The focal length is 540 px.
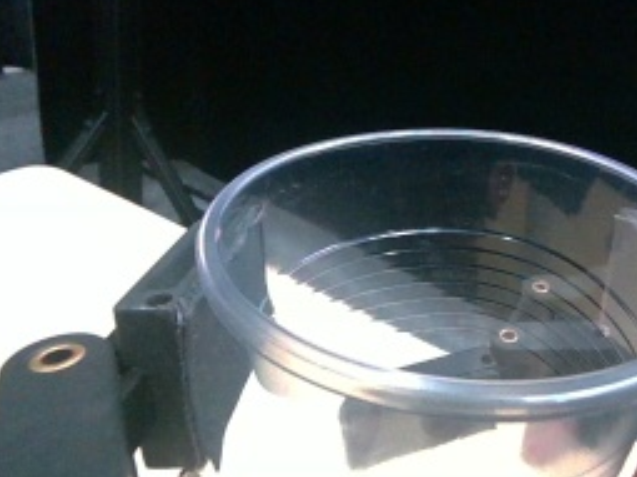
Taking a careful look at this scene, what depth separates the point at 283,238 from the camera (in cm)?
11.2

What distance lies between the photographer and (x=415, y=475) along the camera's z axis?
0.07 m

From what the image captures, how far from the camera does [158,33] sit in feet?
4.59

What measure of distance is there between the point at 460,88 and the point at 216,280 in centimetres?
109.6

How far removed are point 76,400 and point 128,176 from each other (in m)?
1.51

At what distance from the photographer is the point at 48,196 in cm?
49.7

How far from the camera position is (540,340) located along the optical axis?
11.8 cm

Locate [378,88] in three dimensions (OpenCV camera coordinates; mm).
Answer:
(135, -332, 1190)

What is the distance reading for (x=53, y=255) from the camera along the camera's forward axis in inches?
16.94

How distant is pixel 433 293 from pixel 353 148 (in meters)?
0.04

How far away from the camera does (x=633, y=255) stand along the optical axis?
0.09 metres

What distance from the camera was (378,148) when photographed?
127 mm

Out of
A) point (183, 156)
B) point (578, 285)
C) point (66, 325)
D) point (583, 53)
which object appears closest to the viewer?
point (578, 285)

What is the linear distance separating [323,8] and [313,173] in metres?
1.21

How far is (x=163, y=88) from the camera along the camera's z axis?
146.0 cm

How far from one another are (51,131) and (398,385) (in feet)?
4.98

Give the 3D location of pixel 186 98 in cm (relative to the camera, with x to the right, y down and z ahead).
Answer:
(-35.2, -37.9, 151.3)

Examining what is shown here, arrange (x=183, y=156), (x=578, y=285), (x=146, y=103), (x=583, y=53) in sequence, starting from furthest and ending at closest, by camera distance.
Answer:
(x=183, y=156)
(x=146, y=103)
(x=583, y=53)
(x=578, y=285)

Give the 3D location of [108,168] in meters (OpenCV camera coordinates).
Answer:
(-0.536, -0.182, 1.477)

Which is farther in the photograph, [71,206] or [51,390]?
[71,206]

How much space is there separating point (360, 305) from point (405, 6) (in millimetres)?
1099

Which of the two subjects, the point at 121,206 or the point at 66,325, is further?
the point at 121,206

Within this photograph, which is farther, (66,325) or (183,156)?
(183,156)
